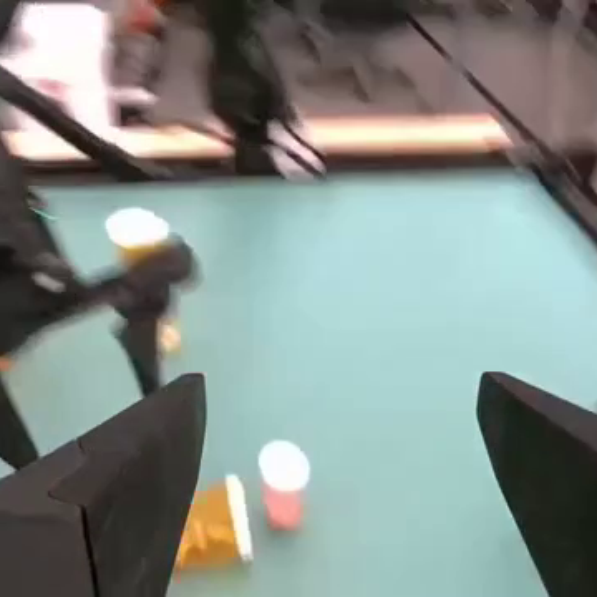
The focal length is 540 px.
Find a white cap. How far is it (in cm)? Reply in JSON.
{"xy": [281, 458], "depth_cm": 30.9}
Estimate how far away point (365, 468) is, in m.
0.374
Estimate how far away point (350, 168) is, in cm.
66.6
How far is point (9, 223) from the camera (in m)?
0.243
